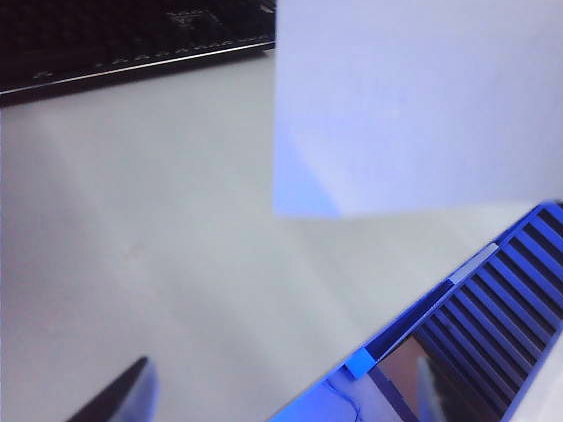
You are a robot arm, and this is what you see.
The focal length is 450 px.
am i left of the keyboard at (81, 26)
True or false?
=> false
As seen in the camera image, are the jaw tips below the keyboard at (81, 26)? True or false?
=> true
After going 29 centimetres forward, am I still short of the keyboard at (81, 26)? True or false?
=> true
